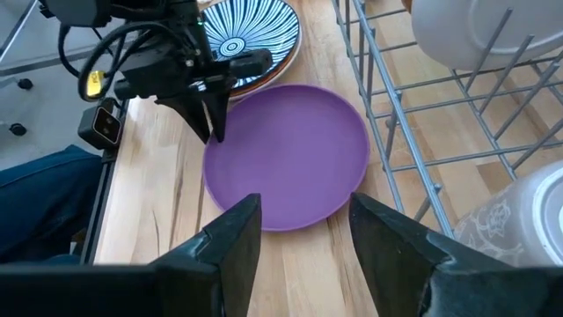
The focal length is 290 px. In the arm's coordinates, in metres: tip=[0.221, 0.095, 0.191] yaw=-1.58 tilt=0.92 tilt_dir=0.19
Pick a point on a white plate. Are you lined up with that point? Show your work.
White plate: at (454, 23)
Where the gripper would land if lowered straight down: (343, 280)
Gap right in the image ≈ 0.115 m
Gap up in the image ≈ 0.175 m
Image right, in the arm's axes = (cos(yaw), sin(yaw)) = (cos(-1.58), sin(-1.58)) = (-0.009, -1.000)
Image up, in the arm's axes = (-sin(yaw), cos(yaw)) = (1.000, -0.009)
Move = gap right × image right + gap up × image up = 0.115 × (-0.009, -1.000) + 0.175 × (1.000, -0.009) = (0.174, -0.117) m
Target = tip + move = (0.221, 0.095) + (0.174, -0.117) = (0.395, -0.022) m
Length of the move = √(0.174² + (-0.117)²) = 0.210 m
Lined up (within 0.02 m)? 0.210 ≥ 0.02, so no
